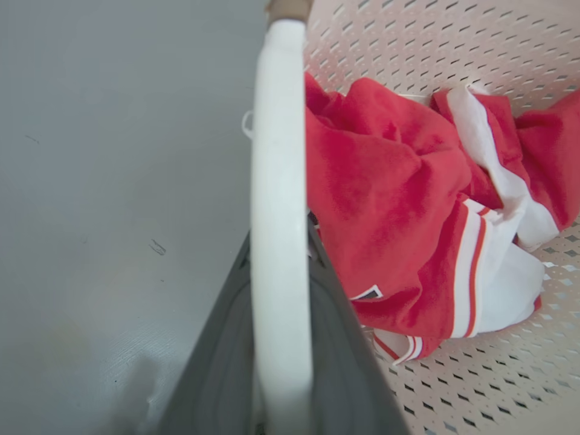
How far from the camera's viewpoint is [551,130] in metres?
0.188

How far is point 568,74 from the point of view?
183mm

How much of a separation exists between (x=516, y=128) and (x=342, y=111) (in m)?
0.143

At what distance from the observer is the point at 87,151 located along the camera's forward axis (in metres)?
0.206

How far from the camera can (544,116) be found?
0.631ft

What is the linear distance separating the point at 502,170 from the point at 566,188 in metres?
0.039

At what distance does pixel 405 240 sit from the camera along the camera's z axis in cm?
12.8

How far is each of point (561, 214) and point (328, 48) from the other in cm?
17.8

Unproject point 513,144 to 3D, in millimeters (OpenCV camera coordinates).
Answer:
(146, -48, 196)

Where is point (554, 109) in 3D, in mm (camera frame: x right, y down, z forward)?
(170, -69, 189)

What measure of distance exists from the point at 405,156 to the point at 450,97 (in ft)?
0.353

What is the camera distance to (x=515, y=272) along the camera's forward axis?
0.644 feet

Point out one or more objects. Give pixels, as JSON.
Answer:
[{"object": "white handle", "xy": [278, 241]}]

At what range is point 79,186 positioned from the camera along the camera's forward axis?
205mm

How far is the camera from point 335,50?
0.152m
